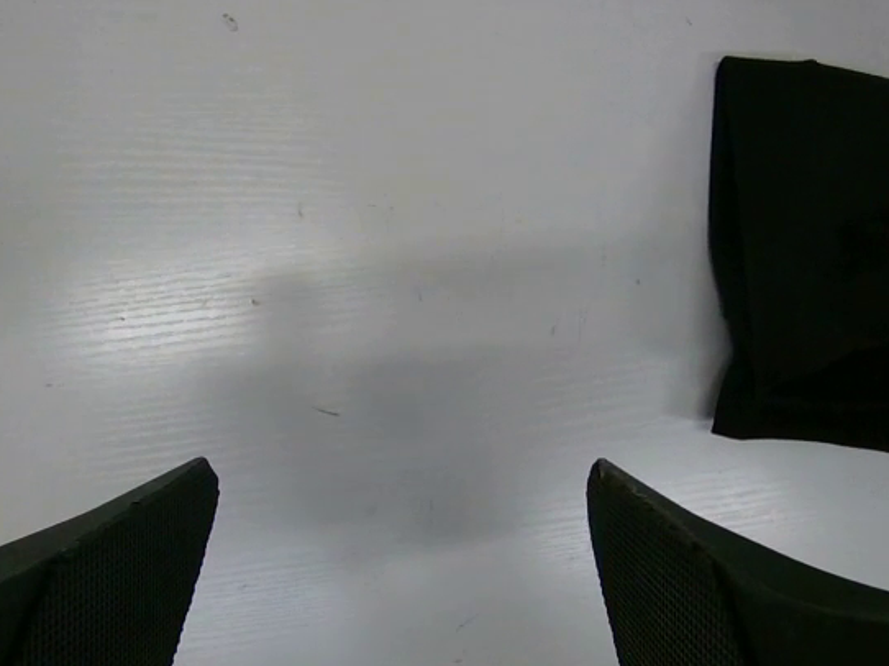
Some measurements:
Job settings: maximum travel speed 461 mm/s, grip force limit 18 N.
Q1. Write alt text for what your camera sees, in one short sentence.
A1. A folded black cloth item lies at the right of a scuffed pale surface, with two dark gripper fingers in the foreground.

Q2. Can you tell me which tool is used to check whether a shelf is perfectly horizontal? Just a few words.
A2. A spirit level.

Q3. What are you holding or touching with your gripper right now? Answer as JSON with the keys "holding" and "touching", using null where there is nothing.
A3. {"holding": null, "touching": null}

Q4. Given the gripper's current pointing direction, how far ahead of the fingertips is the spot at (834, 258)? In cm, please. Leave out the unit.
A4. 18.4

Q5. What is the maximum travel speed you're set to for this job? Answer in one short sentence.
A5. My maximum travel speed is 461 mm/s.

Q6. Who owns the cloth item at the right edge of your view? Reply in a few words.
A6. Can't tell from the photo.

Q7. How far does the spot at (834, 258) sit to either side of the jaws? In cm, please. Leave out the unit. Use signs: + is right.
A7. +21.6

